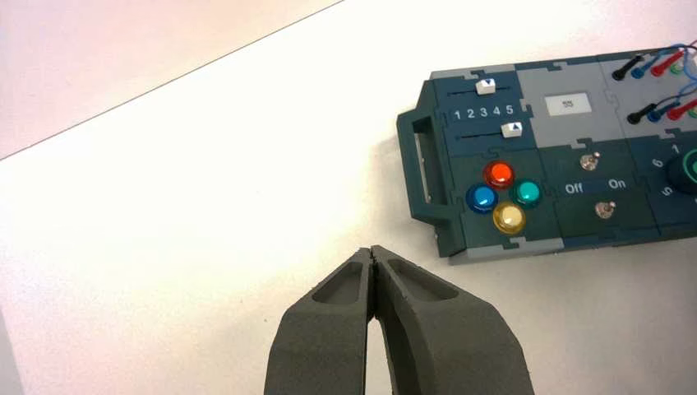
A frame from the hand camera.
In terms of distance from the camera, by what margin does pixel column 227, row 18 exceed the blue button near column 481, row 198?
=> Approximately 11.1 cm.
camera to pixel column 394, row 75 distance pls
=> Approximately 51.8 cm.
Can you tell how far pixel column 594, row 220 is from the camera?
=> Approximately 36.6 cm.
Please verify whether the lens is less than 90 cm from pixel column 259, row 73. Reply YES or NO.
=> YES.
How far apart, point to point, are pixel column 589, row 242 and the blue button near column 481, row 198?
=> Approximately 11.8 cm.
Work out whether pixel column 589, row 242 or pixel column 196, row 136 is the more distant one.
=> Pixel column 196, row 136.
